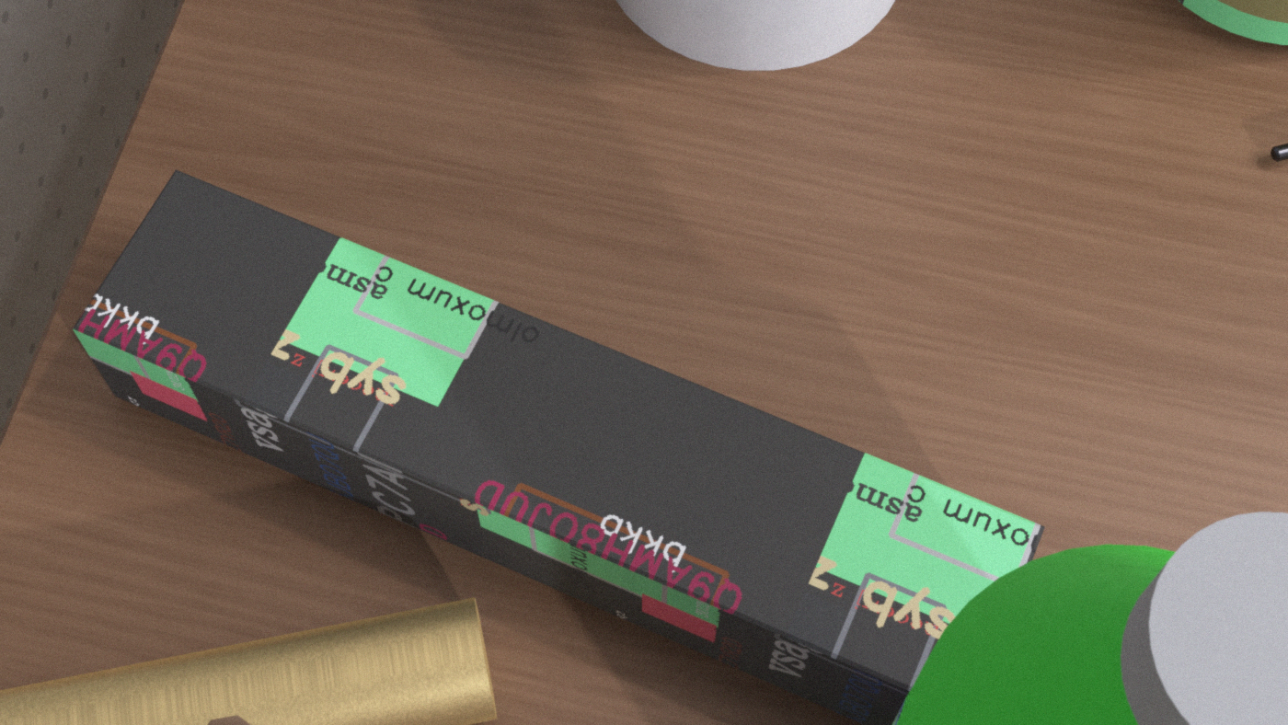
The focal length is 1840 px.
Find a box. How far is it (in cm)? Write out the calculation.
Position in the image: (545, 450)
Opposite edges: (502, 565), (594, 341)
Size in pixels = √((594 - 502)² + (565 - 341)²) = 242 px
Real size ≈ 5.6 cm
Depth = focal length · real size / size in pixels = 1840 · 5.6 / 242 = 42.6 cm
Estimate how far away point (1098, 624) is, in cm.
23.2
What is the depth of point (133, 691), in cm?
38.2
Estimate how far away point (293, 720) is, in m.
0.382
